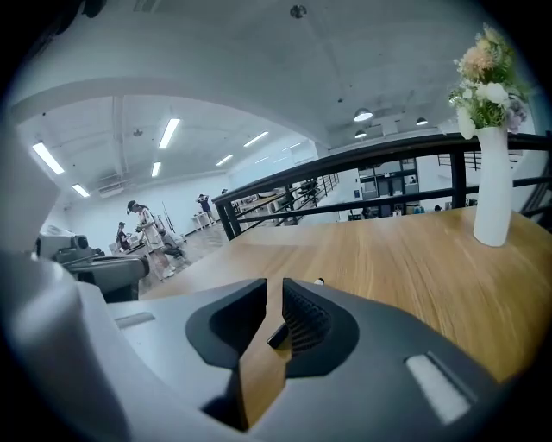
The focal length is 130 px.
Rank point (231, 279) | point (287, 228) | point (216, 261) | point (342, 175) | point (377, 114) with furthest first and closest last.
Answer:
point (342, 175) > point (377, 114) > point (287, 228) > point (216, 261) > point (231, 279)

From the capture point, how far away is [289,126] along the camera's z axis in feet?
8.594

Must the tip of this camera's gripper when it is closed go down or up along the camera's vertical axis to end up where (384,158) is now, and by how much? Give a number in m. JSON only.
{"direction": "up", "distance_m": 0.282}

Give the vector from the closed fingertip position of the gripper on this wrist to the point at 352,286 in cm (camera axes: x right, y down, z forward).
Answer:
(14.5, 7.5, 9.5)

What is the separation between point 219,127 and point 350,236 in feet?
14.590

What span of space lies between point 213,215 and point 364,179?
23.513 feet

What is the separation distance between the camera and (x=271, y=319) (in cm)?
18.8

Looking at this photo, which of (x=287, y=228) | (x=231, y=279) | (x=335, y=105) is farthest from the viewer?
(x=335, y=105)

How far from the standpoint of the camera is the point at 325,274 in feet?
0.839

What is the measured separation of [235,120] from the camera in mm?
3257

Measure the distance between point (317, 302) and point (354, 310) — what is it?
0.070 feet

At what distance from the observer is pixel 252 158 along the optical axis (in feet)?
17.490

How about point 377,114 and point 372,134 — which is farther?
point 372,134

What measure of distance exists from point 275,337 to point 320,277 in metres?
0.148

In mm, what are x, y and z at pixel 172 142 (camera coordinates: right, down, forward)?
(-3060, -2195, 2971)

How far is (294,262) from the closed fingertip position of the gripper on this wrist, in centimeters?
24.5

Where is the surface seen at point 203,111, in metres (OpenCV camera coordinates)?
(-1.783, -2.548, 2.444)

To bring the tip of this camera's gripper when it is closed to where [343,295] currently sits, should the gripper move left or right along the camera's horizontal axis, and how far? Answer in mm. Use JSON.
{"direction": "right", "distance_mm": 51}

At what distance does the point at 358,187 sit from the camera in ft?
18.389

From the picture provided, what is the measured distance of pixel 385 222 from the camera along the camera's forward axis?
35.8cm

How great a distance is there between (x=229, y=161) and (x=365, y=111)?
535.2cm

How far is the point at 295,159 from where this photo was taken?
4802mm

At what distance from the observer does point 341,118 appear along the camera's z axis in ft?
12.473

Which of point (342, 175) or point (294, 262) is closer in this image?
point (294, 262)

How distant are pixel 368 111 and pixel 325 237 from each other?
3936 mm

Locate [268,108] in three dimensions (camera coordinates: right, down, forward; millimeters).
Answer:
(-123, -1791, 1814)

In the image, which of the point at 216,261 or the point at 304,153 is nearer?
the point at 216,261
